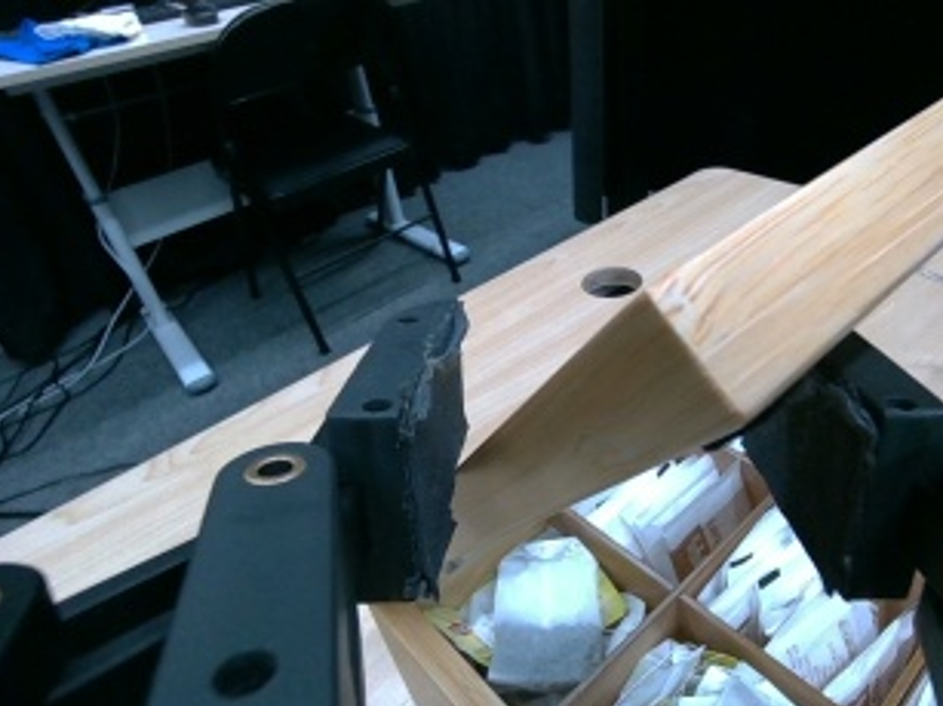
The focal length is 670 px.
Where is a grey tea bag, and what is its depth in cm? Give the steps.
Pixel: (545, 609)
Endpoints: (497, 611), (601, 618)
Size in pixels = √((601 - 497)² + (618 - 611)²) = 104 px
Real size ≈ 3.7 cm
Distance from the camera = focal length · real size / size in pixels = 670 · 3.7 / 104 = 23.8 cm
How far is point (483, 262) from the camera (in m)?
2.032
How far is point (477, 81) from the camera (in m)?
2.570
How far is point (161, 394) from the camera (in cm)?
162.8
